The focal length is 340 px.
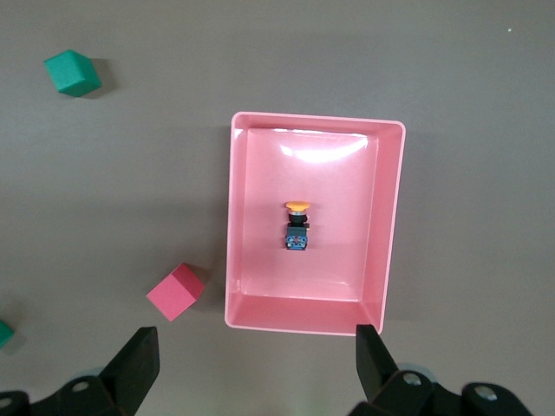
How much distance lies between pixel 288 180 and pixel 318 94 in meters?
0.149

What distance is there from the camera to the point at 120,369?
114 mm

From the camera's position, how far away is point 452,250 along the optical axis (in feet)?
1.903

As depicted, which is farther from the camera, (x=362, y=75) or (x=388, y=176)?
(x=362, y=75)

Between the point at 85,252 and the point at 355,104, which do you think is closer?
the point at 355,104

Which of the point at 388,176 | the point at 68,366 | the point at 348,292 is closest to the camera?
the point at 388,176

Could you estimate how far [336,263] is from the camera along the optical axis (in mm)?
590

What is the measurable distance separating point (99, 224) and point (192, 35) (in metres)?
0.362

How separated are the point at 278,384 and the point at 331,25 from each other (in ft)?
2.096

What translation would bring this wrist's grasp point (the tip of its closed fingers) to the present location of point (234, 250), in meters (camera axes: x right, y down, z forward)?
(-0.060, 0.005, 0.369)

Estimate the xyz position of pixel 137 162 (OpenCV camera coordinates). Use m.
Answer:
(-0.245, -0.081, 0.575)

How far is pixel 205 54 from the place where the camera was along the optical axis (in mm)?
543

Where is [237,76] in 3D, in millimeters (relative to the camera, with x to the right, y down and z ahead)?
(-69, -217, 547)

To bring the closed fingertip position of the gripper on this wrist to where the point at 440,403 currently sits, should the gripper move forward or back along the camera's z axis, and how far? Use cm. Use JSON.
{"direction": "back", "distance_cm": 6.5}

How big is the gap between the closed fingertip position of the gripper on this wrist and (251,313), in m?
0.400

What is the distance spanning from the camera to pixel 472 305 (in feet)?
1.951

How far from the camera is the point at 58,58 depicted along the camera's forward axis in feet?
1.652

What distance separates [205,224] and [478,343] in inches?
21.16

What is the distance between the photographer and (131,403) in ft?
0.402

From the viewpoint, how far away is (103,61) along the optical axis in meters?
0.550

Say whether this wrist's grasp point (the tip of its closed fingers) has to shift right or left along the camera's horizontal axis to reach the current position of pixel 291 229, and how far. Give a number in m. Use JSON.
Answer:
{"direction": "right", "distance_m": 0.031}

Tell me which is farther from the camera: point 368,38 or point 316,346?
point 316,346

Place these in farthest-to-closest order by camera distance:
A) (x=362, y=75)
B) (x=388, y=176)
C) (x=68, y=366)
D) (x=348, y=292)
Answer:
(x=68, y=366) > (x=348, y=292) > (x=362, y=75) > (x=388, y=176)

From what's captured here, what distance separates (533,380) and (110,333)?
0.792 meters

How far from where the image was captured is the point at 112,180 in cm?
58.2

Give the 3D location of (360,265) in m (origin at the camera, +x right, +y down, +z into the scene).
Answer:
(0.142, 0.099, 0.588)

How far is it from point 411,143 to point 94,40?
54.8 centimetres
